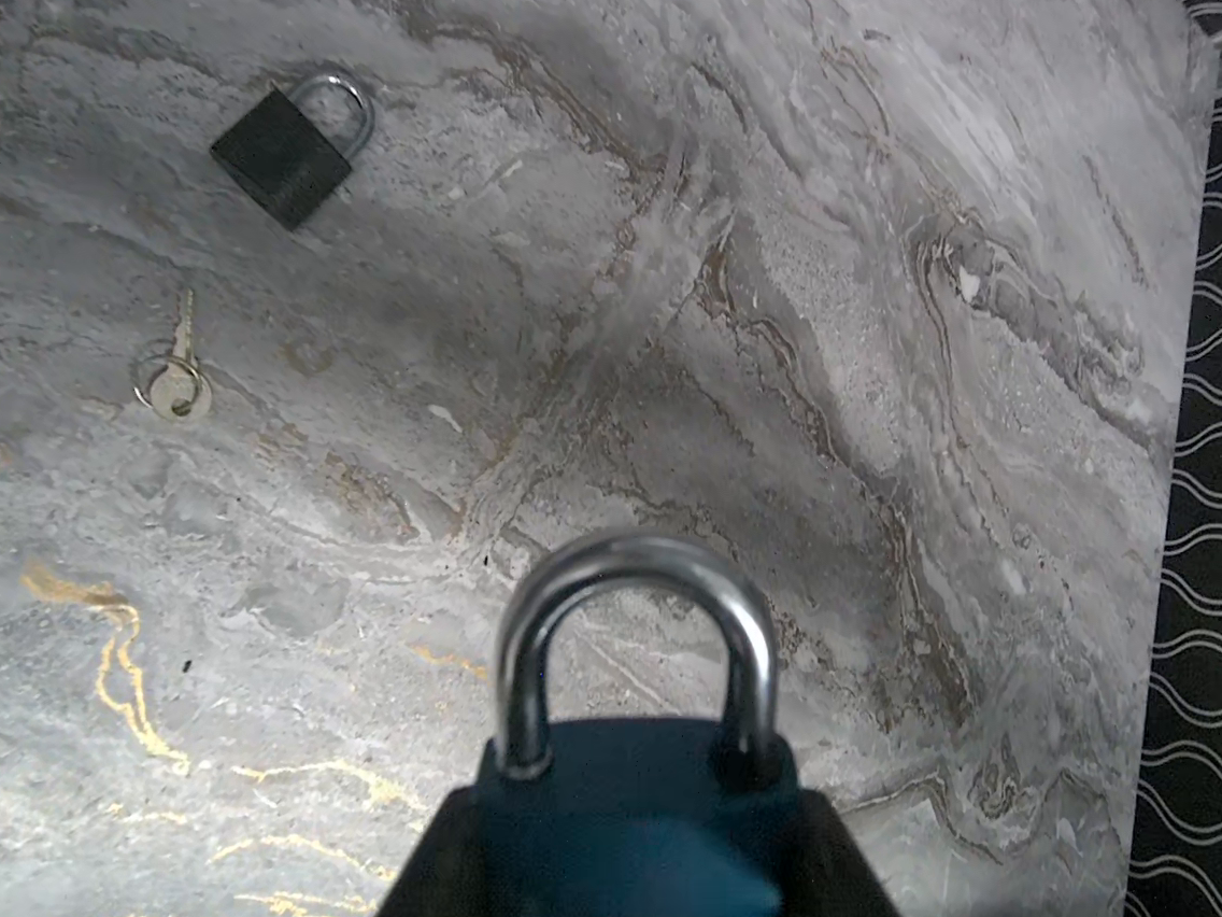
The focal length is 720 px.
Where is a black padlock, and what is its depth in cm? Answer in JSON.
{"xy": [275, 154], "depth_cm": 23.0}
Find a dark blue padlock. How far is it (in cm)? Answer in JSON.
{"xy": [634, 814], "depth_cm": 7.9}
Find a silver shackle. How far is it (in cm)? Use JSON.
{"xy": [620, 558], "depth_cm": 7.7}
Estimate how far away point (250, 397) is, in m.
0.236
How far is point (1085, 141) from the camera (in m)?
0.512
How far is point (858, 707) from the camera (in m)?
0.388
